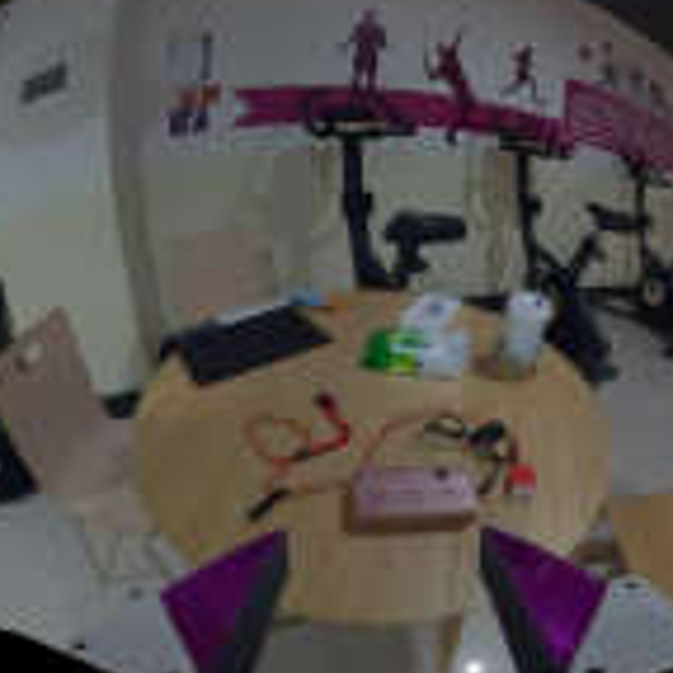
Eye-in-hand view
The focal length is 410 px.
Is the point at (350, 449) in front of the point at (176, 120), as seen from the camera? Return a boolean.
True

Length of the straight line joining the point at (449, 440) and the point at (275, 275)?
Approx. 1.92 meters.

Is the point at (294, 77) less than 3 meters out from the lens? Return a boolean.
True

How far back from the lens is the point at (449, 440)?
Approx. 0.63 meters.

